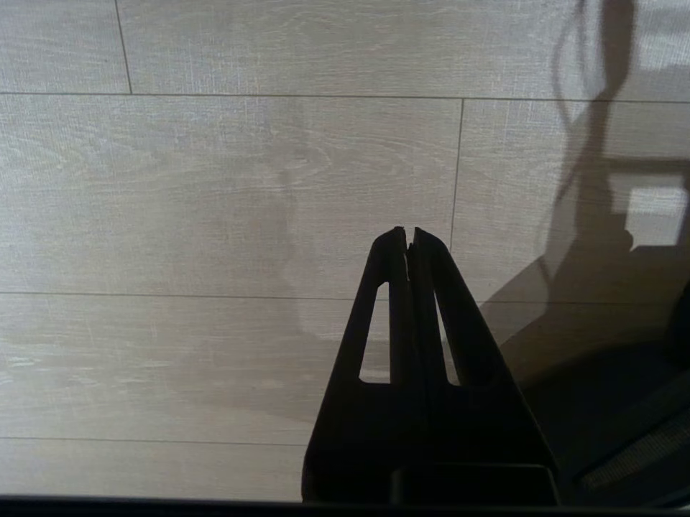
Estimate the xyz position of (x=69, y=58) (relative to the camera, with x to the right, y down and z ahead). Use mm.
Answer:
(-233, -170, 408)

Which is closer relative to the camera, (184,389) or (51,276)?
(51,276)

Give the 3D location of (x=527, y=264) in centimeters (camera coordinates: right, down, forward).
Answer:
(18.0, 0.6, 45.2)

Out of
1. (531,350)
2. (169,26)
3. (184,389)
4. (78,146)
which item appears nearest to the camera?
(169,26)

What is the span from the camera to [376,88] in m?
0.399

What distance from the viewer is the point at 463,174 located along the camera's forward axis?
42.2cm

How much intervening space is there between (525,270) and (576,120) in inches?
5.70

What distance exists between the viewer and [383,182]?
430 mm

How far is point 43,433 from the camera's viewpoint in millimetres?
575

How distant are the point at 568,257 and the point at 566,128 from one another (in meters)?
0.124

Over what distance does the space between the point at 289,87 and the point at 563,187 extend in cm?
26.2

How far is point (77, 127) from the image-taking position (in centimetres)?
43.0

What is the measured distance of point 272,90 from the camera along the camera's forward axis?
15.98 inches

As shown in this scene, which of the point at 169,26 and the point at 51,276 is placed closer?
the point at 169,26

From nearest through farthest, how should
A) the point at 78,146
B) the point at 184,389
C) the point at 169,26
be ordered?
the point at 169,26 → the point at 78,146 → the point at 184,389

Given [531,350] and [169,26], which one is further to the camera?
[531,350]

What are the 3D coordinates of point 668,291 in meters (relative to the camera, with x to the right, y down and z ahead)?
(0.326, 0.034, 0.453)

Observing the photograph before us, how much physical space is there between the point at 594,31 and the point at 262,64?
0.274 metres

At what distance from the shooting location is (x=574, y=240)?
43.9 cm

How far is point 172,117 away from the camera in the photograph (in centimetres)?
42.1

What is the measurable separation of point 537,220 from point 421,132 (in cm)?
13.9

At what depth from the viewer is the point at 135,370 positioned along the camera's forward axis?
1.739 ft

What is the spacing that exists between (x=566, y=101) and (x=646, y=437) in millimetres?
271
